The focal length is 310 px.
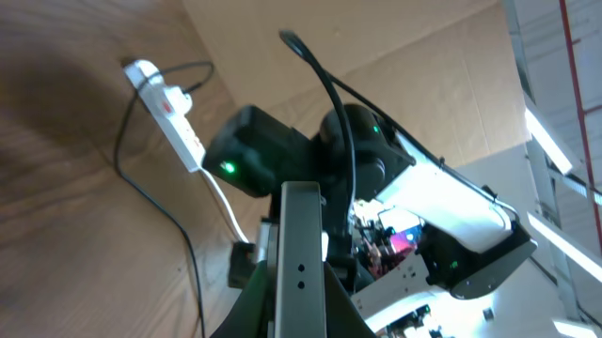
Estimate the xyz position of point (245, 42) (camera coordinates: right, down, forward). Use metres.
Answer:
(-0.164, -0.366, 0.881)

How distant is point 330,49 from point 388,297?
670 millimetres

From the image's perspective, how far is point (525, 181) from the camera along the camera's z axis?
355.8 centimetres

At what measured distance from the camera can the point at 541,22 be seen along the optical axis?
261.3 cm

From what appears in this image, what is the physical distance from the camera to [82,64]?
421 mm

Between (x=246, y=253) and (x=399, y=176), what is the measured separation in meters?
0.148

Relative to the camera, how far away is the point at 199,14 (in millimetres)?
867

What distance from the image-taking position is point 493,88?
2.789 ft

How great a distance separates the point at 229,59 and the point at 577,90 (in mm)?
3169

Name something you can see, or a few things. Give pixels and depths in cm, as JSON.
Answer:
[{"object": "socket", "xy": [167, 111], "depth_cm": 50.7}]

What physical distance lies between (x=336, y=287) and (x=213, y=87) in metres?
0.841

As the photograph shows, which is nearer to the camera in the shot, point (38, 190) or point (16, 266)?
point (16, 266)

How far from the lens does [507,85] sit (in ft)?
2.767

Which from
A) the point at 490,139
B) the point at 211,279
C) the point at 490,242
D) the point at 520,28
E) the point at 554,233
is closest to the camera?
the point at 490,242

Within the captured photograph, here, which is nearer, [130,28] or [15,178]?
[15,178]

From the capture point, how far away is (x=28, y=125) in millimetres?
318

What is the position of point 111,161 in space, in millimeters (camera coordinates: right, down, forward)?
(-254, -10, 403)

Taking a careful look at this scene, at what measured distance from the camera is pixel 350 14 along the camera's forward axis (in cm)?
81.6
